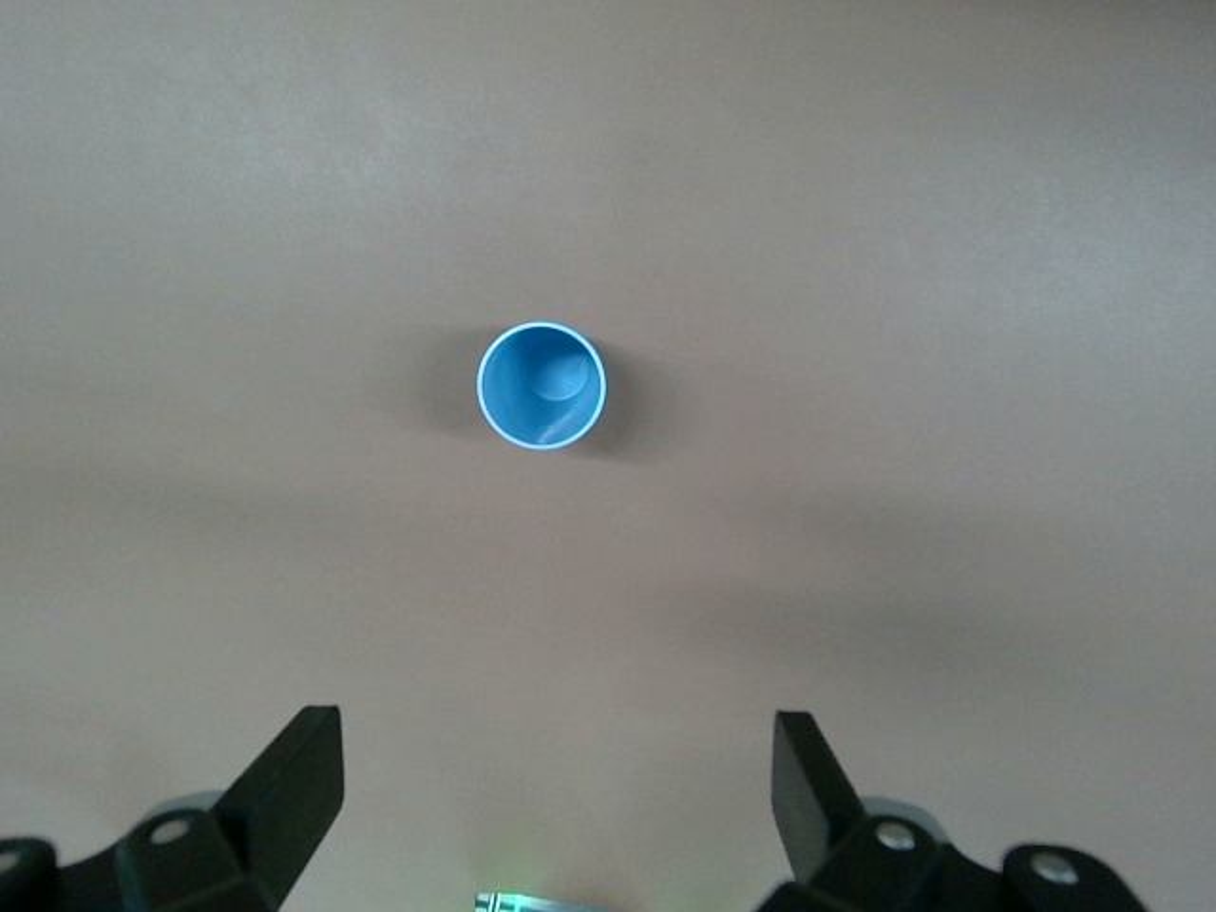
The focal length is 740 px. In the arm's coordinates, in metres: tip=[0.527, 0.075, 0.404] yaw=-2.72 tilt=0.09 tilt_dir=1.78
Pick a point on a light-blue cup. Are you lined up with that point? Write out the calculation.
Light-blue cup: at (542, 380)
Going straight down, the gripper lands at: (603, 430)
Offset right in the image ≈ -0.045 m
Offset up in the image ≈ 0.038 m
Image right, in the arm's axes = (cos(yaw), sin(yaw)) = (cos(-2.72), sin(-2.72)) = (-0.912, -0.409)
Image up, in the arm's axes = (-sin(yaw), cos(yaw)) = (0.409, -0.912)
Move = offset right × image right + offset up × image up = -0.045 × (-0.912, -0.409) + 0.038 × (0.409, -0.912) = (0.057, -0.016) m
New position = tip + move = (0.527, 0.075) + (0.057, -0.016) = (0.584, 0.059) m
Length of the move = √(0.057² + (-0.016)²) = 0.059 m
Lined up (within 0.02 m)? 0.059 ≥ 0.02, so no
